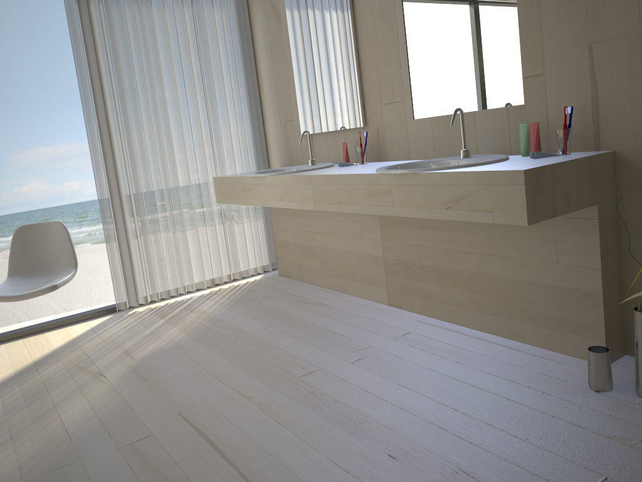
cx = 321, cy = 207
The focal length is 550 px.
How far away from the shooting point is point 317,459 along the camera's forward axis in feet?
5.45

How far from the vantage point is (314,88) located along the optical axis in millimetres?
3451

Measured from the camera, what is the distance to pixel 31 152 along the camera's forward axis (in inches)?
485

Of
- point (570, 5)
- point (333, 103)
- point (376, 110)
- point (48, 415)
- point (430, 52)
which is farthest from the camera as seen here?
point (333, 103)

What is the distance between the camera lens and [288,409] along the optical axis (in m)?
1.99

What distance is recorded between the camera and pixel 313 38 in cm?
337

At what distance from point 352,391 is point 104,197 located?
6.87 ft

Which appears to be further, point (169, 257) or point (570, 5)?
point (169, 257)

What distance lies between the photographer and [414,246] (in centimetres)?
277

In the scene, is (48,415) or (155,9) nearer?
(48,415)

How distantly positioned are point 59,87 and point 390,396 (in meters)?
12.6

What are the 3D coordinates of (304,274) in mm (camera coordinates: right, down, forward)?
(-111, 448, 3719)

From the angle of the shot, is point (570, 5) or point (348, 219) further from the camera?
point (348, 219)

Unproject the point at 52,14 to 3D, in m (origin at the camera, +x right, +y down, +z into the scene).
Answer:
(-5.96, -4.30, 12.33)

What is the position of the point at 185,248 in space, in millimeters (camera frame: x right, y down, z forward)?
(-907, 271, 3707)

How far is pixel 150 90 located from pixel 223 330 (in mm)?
1622

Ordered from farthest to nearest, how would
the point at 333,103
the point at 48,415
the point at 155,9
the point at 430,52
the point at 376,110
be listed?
the point at 155,9 > the point at 333,103 > the point at 376,110 > the point at 430,52 > the point at 48,415

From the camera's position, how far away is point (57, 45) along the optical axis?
12.4 metres

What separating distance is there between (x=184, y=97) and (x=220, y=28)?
560 mm

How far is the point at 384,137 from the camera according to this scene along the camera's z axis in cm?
302

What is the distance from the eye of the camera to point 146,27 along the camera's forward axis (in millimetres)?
3545

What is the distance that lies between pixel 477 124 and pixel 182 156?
2.00 m

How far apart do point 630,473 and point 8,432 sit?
2.08 meters
